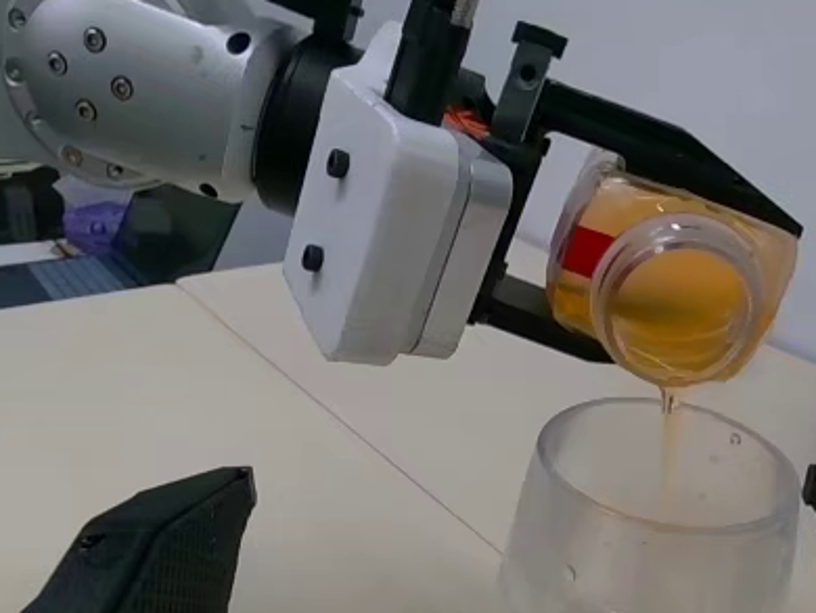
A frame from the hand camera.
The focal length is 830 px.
| required jaw opening for the bottle at <660, 273> | 0.054 metres. |
| the bottle at <660, 273> observed depth | 0.183 metres. |
